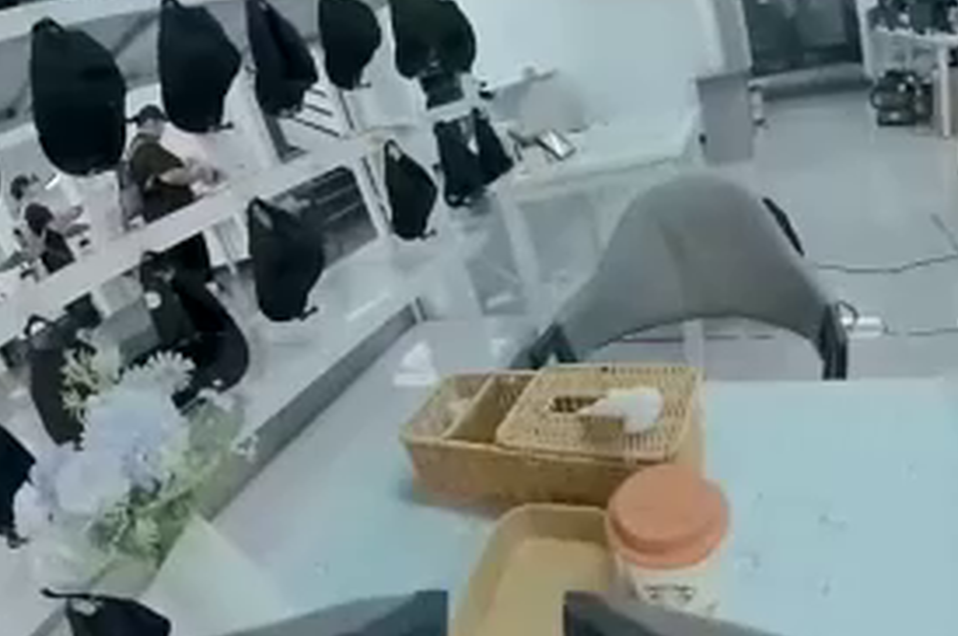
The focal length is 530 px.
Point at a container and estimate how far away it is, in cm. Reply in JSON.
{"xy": [662, 515], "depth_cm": 33.9}
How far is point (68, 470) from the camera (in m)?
0.253
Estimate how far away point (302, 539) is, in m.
0.603
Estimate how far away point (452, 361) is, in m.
2.126
